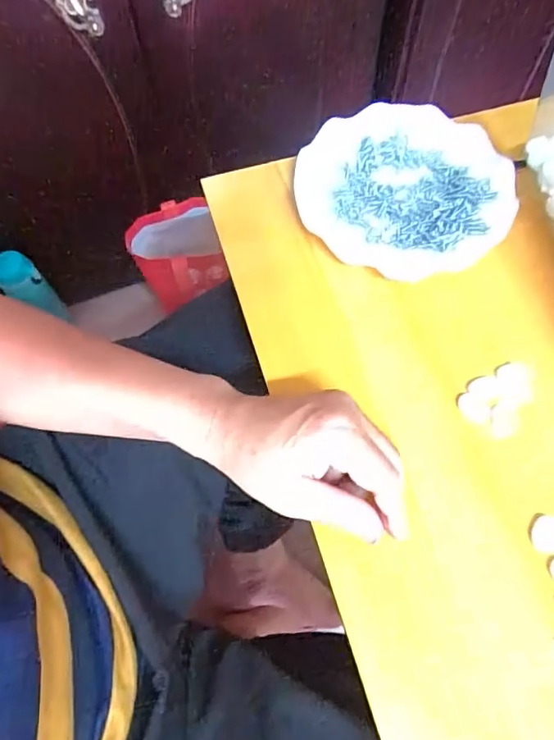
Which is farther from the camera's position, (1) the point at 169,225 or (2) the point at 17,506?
(1) the point at 169,225

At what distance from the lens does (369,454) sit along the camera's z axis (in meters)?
0.285

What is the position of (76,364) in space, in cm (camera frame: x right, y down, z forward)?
(-13.1, -0.3, 32.3)

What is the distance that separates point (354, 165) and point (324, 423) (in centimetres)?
27.9

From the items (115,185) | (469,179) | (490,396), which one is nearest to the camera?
(490,396)

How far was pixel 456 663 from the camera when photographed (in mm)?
306

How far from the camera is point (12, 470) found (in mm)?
396

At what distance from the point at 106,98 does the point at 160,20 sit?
12.8 centimetres

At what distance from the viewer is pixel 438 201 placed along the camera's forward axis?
0.429 metres

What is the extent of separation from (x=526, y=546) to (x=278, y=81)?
757mm

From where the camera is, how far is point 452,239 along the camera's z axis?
0.405 m

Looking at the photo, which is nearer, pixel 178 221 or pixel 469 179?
pixel 469 179

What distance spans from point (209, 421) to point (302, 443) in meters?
0.063

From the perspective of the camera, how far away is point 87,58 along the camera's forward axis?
0.613 m

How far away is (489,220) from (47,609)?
0.431 meters

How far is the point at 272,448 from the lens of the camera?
0.288m

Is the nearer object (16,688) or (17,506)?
(16,688)

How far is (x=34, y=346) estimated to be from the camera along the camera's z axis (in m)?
0.323

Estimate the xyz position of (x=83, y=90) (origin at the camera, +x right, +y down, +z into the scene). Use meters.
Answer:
(-0.258, -0.372, 0.659)

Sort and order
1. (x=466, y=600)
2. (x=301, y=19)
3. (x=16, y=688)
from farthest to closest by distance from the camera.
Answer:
1. (x=301, y=19)
2. (x=466, y=600)
3. (x=16, y=688)

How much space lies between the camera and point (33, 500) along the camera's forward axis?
38.9 centimetres

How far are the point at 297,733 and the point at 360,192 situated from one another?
0.426 meters

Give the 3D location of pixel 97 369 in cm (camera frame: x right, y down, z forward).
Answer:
(-11.8, 0.0, 32.5)
